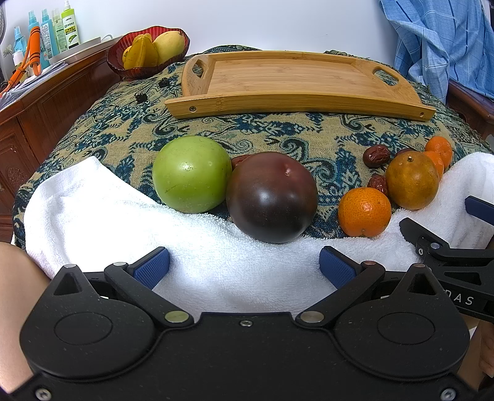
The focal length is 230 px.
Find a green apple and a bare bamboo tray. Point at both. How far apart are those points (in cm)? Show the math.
Green apple: at (191, 174), depth ≈ 14.4 cm
Bare bamboo tray: at (296, 83), depth ≈ 31.4 cm
Offset across the image ≈ 19.1 cm
Depth offset = 31.4 − 14.4 = 17.0 cm
Straight-line distance = √(offset across the image² + depth offset²) = √(19.1² + 17.0²) = 25.6 cm
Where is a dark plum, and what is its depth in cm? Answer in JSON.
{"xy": [272, 197], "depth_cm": 13.4}
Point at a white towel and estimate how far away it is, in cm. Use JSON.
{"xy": [215, 262], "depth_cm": 14.2}
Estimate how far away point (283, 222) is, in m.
0.136
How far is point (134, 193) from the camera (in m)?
0.186
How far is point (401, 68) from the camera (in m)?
0.620
